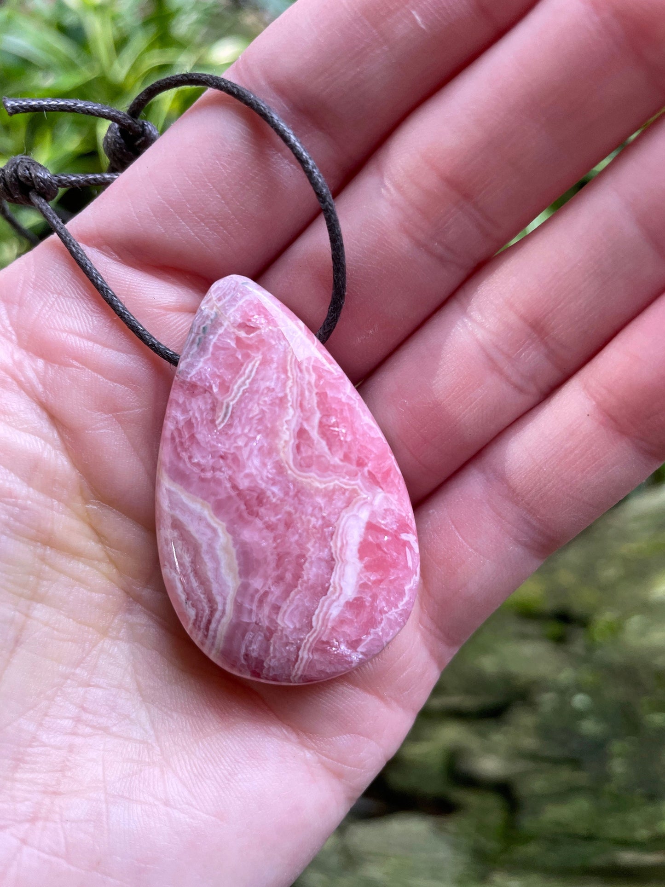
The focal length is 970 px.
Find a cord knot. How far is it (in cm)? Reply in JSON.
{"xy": [128, 144], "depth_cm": 12.4}
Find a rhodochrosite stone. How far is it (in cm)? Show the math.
Position in the image: (278, 500)
Endpoints: (231, 277), (320, 678)
Span in pixels = √((320 − 231)² + (678 − 277)²) = 411 px
Real span ≈ 4.7 cm
Depth = focal length × real span ÷ span in pixels = 970 × 4.7 ÷ 411 = 11.1 cm
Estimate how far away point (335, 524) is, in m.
0.111
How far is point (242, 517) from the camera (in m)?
0.111
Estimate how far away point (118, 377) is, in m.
0.115
